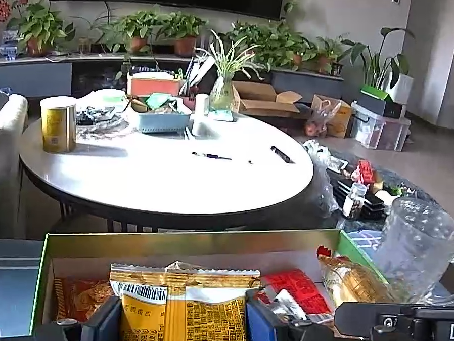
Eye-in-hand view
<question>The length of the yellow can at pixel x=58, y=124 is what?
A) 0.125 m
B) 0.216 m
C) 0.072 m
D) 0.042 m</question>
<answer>A</answer>
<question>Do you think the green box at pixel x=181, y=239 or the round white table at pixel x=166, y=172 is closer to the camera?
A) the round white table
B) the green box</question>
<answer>B</answer>
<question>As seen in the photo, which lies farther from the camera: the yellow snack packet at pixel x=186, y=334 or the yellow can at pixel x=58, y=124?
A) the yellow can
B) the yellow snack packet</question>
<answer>A</answer>
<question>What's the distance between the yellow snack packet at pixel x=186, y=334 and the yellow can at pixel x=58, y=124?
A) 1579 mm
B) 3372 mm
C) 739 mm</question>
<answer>C</answer>
